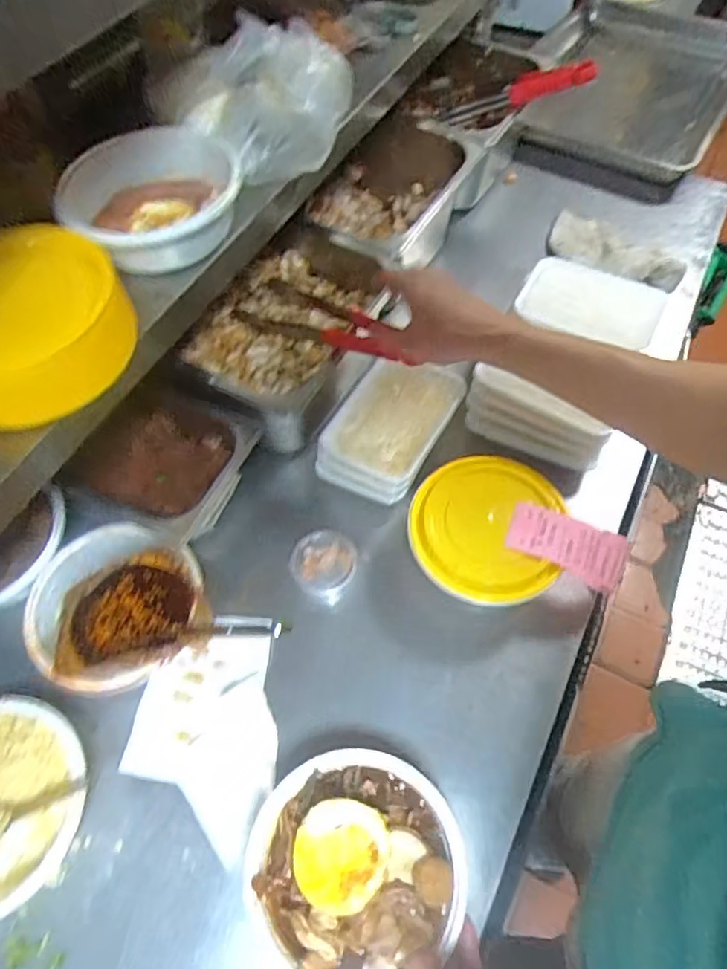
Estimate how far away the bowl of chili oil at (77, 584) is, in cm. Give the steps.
Edge pixels: (24, 608), (196, 608)
Actual size ≈ 17.2 cm
Size in pixels = 196 − 24 = 172 px
Focal length ≈ 590 px
Distance from the camera = focal length × actual size / size in pixels = 590 × 17.2 / 172 = 59.0 cm
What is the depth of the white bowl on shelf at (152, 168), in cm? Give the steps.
Edge pixels: (52, 200), (237, 200)
Actual size ≈ 18.2 cm
Size in pixels = 237 − 52 = 185 px
Distance from the camera = focal length × actual size / size in pixels = 590 × 18.2 / 185 = 58.0 cm
